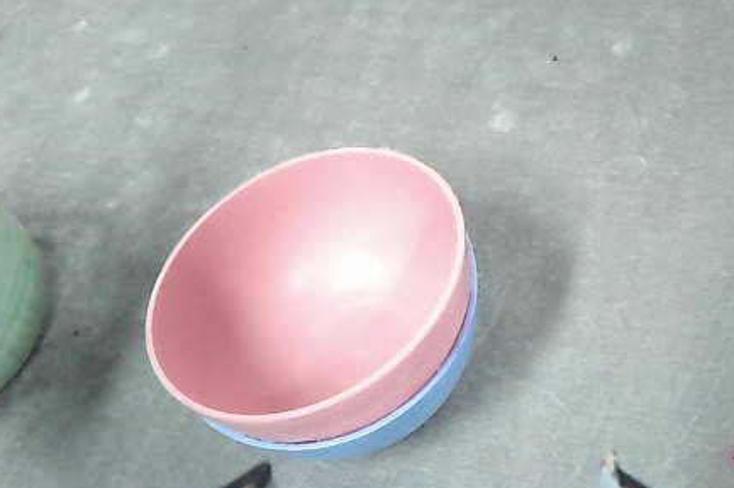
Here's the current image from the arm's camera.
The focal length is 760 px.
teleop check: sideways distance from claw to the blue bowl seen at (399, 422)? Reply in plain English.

The lateral move that lines the hand up with the blue bowl is 0.015 m left.

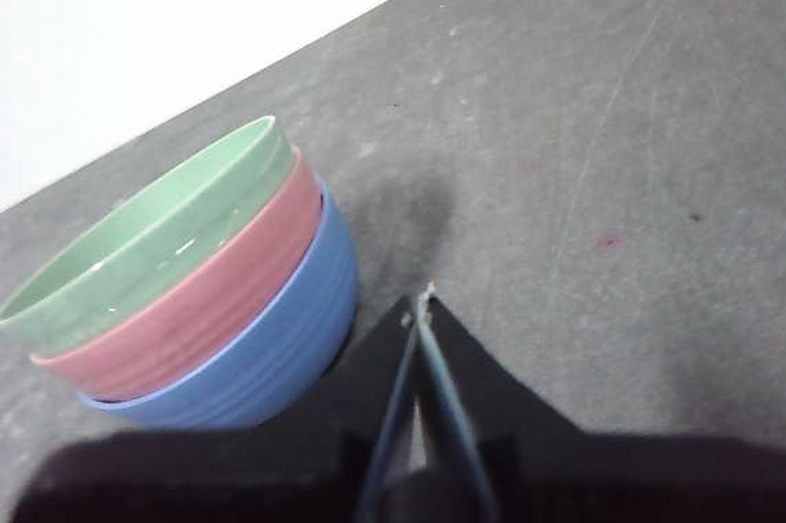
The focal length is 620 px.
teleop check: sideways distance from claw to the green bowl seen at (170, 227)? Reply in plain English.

The lateral move that lines the hand up with the green bowl seen at (170, 227) is 0.090 m left.

